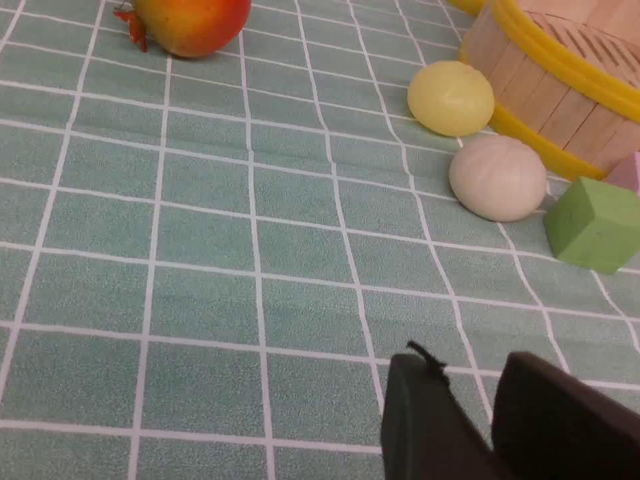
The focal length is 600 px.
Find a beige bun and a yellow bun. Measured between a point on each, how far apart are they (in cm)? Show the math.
Beige bun: at (498, 178), depth ≈ 32.1 cm
Yellow bun: at (451, 99), depth ≈ 36.7 cm
Offset across the image ≈ 5.4 cm
Depth offset = 36.7 - 32.1 = 4.6 cm
Total distance = sqrt(offset across the image^2 + depth offset^2) = sqrt(5.4^2 + 4.6^2) = 7.1 cm
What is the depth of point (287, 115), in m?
0.36
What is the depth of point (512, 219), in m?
0.33
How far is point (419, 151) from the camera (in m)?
0.36
